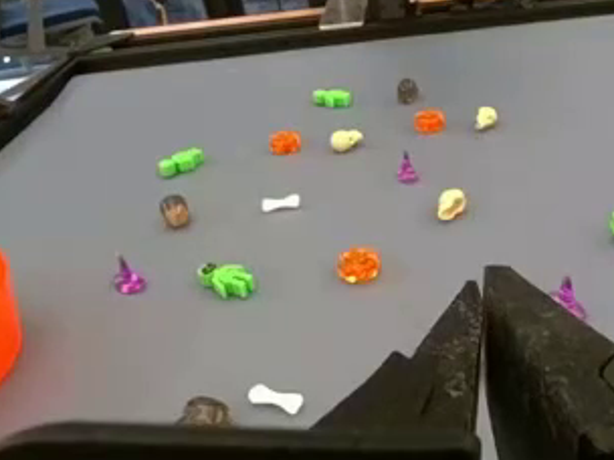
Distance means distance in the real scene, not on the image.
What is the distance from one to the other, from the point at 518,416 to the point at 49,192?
0.505m

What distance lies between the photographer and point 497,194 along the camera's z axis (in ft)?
1.356

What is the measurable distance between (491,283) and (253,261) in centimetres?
31.4

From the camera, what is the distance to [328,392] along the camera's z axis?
30.6cm

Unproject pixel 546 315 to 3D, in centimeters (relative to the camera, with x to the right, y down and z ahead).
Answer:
(3.1, 1.1, 8.1)

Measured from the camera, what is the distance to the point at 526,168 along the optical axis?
0.433 m

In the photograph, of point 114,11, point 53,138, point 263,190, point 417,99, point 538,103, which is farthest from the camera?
point 114,11

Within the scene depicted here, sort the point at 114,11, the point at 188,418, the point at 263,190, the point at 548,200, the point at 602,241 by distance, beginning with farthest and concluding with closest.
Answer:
the point at 114,11
the point at 263,190
the point at 548,200
the point at 602,241
the point at 188,418

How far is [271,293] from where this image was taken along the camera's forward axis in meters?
0.374

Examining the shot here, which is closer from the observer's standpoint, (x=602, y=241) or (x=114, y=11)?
(x=602, y=241)

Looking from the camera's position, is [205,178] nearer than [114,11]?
Yes

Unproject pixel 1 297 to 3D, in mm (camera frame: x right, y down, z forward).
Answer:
(-147, 32, 345)

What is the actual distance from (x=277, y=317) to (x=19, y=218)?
9.78 inches

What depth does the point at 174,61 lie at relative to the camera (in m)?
0.759

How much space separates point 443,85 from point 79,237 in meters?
0.323

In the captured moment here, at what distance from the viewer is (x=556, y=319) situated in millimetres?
80

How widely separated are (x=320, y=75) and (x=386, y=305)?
359mm

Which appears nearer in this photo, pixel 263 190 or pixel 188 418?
pixel 188 418

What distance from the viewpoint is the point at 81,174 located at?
0.551 meters

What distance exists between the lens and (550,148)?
451 millimetres

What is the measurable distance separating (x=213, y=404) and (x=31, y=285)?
0.180 m

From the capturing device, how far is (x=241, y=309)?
14.47 inches

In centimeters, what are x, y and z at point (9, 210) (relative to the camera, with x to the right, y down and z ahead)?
(-21.7, -1.5, 51.8)
